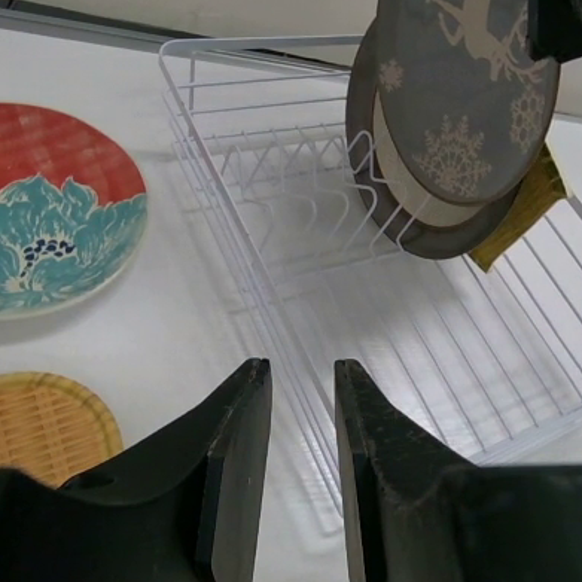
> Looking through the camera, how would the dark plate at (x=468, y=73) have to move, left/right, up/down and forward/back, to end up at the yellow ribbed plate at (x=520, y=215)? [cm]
right: 5.9 cm, down: 9.2 cm, forward: 6.4 cm
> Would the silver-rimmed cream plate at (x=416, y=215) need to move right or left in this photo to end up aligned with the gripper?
left
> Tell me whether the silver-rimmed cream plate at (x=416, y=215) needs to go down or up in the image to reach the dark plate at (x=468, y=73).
up
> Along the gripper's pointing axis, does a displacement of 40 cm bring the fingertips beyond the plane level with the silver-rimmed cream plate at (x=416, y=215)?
yes
